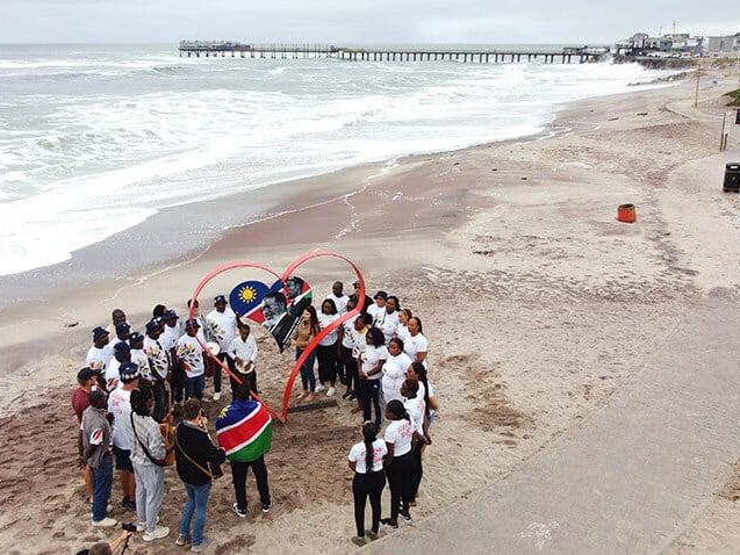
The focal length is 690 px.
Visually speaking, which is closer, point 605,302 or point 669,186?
point 605,302

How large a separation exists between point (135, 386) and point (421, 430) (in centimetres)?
271

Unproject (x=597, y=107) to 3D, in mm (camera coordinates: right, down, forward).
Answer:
(16121, -12082, 50115)

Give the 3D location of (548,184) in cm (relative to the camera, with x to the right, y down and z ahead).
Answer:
(572, -300, 2256)

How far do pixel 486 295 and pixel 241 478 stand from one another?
7.54 metres

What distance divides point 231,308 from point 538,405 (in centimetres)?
409

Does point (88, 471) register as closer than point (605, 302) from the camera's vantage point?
Yes

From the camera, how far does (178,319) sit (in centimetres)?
860

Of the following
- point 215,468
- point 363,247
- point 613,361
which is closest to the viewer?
point 215,468

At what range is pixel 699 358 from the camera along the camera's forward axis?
33.5ft

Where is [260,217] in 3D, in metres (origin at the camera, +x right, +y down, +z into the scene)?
(-3.03, -1.66, 19.11)

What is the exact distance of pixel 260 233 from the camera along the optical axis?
1751 cm

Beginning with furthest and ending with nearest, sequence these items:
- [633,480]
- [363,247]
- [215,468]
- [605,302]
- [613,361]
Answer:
[363,247] > [605,302] > [613,361] > [633,480] > [215,468]

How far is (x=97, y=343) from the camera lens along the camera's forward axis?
7.66 m

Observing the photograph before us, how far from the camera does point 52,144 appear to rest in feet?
96.9

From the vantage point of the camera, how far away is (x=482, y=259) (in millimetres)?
15216

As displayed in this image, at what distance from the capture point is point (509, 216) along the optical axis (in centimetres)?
1866

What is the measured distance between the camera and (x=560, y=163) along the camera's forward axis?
26295mm

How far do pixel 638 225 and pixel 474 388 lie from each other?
9972mm

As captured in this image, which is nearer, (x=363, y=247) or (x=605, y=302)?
(x=605, y=302)

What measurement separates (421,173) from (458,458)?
17886 mm

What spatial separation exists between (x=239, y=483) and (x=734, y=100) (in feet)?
154

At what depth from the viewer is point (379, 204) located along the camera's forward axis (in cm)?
2039
